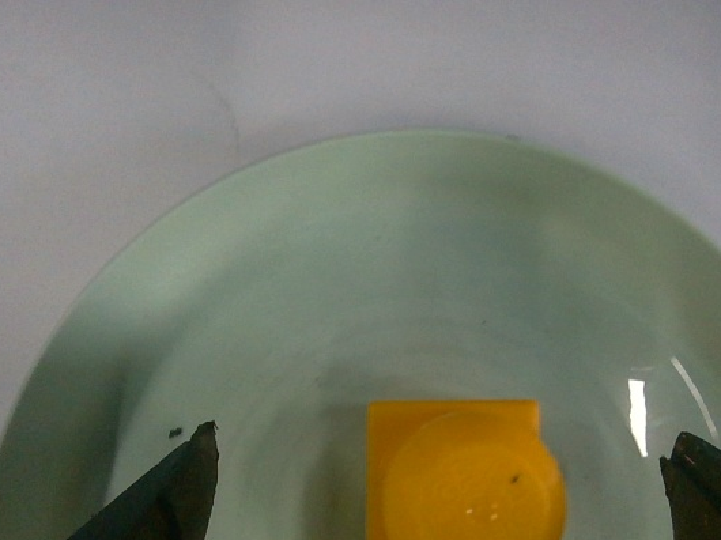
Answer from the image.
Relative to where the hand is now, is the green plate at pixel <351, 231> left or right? Left
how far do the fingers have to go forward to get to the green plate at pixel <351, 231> 0.054m
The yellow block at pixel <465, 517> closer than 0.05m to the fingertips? Yes
